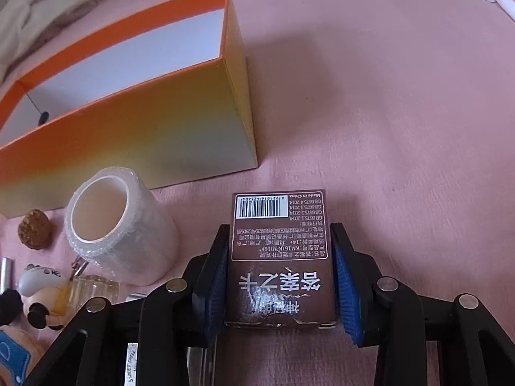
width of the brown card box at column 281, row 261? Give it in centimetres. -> I'd say 3.5cm.
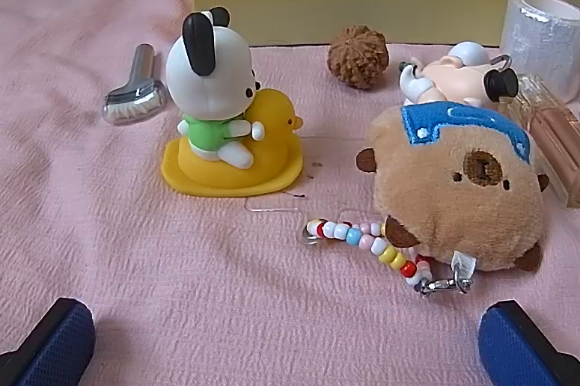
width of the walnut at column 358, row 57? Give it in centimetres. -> I'd say 2.7cm.
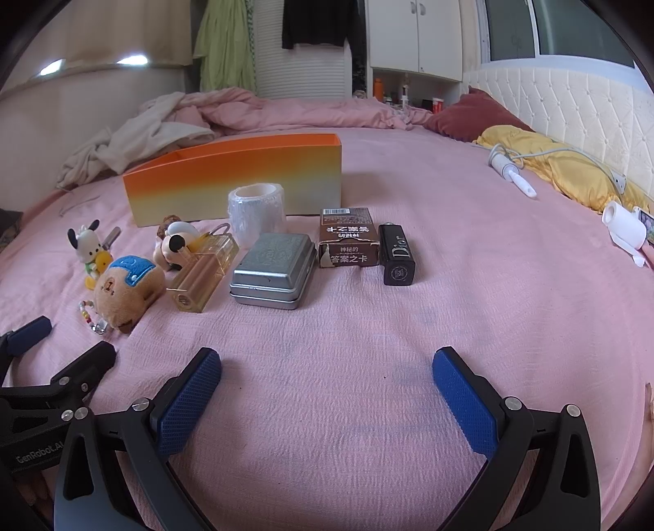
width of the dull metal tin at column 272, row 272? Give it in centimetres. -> I'd say 4.2cm.
